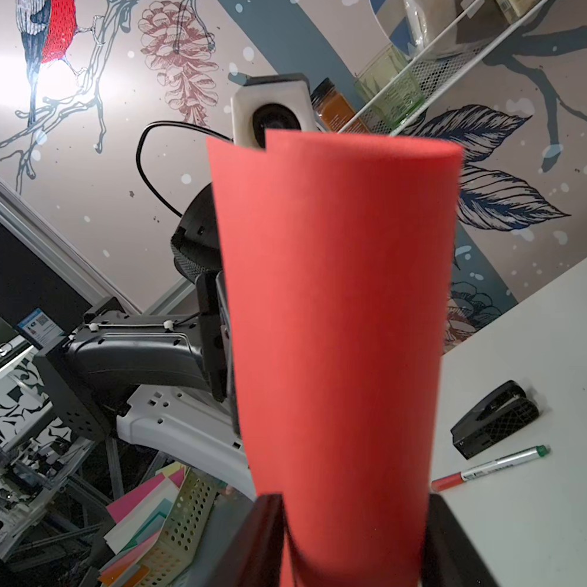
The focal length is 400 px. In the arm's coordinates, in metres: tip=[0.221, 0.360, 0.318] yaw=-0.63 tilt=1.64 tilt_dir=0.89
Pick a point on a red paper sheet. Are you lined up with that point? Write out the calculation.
Red paper sheet: at (337, 209)
Going straight down, the gripper lands: below the image
Gap right in the image ≈ 0.041 m
Gap up in the image ≈ -0.014 m, after correcting for the viewing angle (in raw pixels, the point is above the landing spot)
Image right, in the arm's axes = (cos(yaw), sin(yaw)) = (cos(-0.63), sin(-0.63)) = (0.808, -0.589)
Image up, in the arm's axes = (-sin(yaw), cos(yaw)) = (0.589, 0.808)
Move = gap right * image right + gap up * image up = 0.041 * (0.808, -0.589) + (-0.014) * (0.589, 0.808) = (0.025, -0.035) m
Goal = tip + move = (0.221, 0.360) + (0.025, -0.035) = (0.246, 0.325) m
Length of the move = sqrt(0.025^2 + (-0.035)^2) = 0.043 m
Lined up (within 0.02 m)? 0.043 >= 0.02, so no
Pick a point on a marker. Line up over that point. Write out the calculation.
Marker: at (446, 482)
Going straight down, the gripper lands: below the image
Gap right in the image ≈ -0.084 m
Gap up in the image ≈ 0.297 m
Image right, in the arm's axes = (cos(yaw), sin(yaw)) = (cos(-0.63), sin(-0.63)) = (0.808, -0.589)
Image up, in the arm's axes = (-sin(yaw), cos(yaw)) = (0.589, 0.808)
Move = gap right * image right + gap up * image up = -0.084 * (0.808, -0.589) + 0.297 * (0.589, 0.808) = (0.107, 0.289) m
Goal = tip + move = (0.221, 0.360) + (0.107, 0.289) = (0.328, 0.649) m
Length of the move = sqrt(0.107^2 + 0.289^2) = 0.308 m
Already lined up (within 0.02 m)? 0.308 >= 0.02, so no
